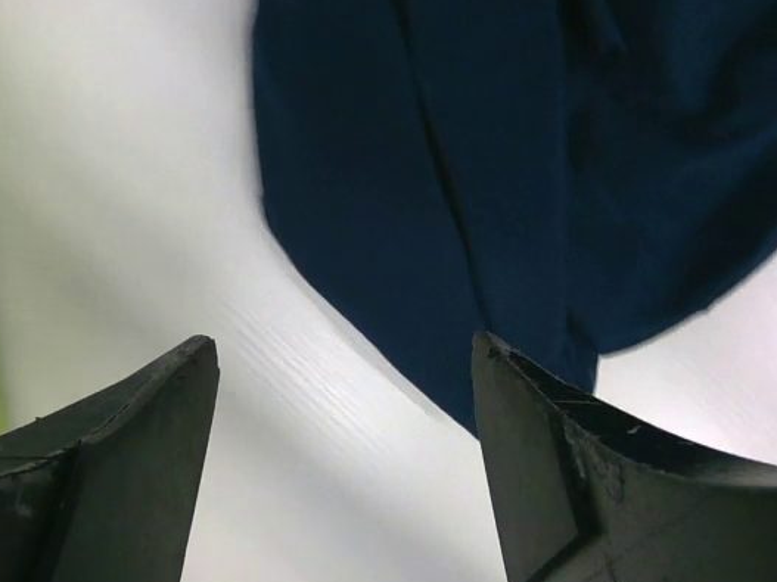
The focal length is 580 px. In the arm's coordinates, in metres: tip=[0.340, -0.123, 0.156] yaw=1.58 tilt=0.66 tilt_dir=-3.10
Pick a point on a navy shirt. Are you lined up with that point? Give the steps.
Navy shirt: pixel (507, 142)
Where the gripper would land if lowered straight down: (352, 252)
Offset right in the image ≈ 0.071 m
Offset up in the image ≈ 0.052 m
Image right, in the arm's axes = (cos(yaw), sin(yaw)) = (cos(1.58), sin(1.58)) = (-0.009, 1.000)
Image up, in the arm's axes = (-sin(yaw), cos(yaw)) = (-1.000, -0.009)
Move = offset right × image right + offset up × image up = 0.071 × (-0.009, 1.000) + 0.052 × (-1.000, -0.009) = (-0.053, 0.071) m
Goal = tip + move = (0.340, -0.123) + (-0.053, 0.071) = (0.287, -0.052) m
Length of the move = √((-0.053)² + 0.071²) = 0.089 m
Lined up (within 0.02 m)? 0.089 ≥ 0.02, so no
